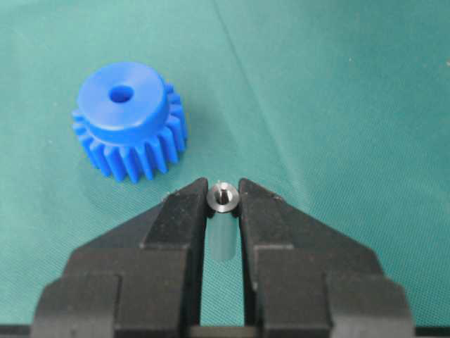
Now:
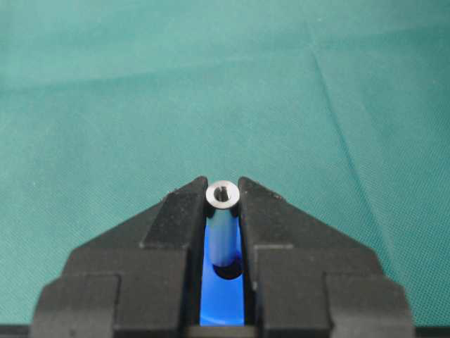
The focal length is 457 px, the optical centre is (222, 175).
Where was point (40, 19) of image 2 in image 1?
out of view
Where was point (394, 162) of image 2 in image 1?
[266, 41]
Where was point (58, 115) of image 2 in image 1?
out of view
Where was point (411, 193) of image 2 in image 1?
[278, 60]
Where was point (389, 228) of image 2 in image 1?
[260, 85]
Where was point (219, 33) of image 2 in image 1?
out of view
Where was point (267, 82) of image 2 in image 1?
out of view
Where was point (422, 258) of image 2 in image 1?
[285, 102]
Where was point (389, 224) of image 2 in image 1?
[260, 82]
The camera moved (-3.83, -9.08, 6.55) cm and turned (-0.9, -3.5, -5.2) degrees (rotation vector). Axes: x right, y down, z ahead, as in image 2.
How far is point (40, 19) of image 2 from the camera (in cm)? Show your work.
Same point in image 1: out of view, so can't triangulate
Depth ≈ 33.9 cm
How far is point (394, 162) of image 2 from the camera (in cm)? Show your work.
Same point in image 1: (266, 41)
Lens distortion: small
With the camera's turn undone = (266, 41) rotated by (0.9, 3.5, 5.2) degrees = (307, 38)
Shift in y = 38 − 162 = -124 px
Pixels from centre = 38 − 175 = -137 px
Depth = (focal length × move down − pixels from centre × move ahead) ÷ shift = (457 × (-9.08) − (-137) × 6.55) ÷ (-124) = (-4149.56 − (-897.35)) ÷ (-124) = -3252.21 ÷ (-124) = 26.2 cm
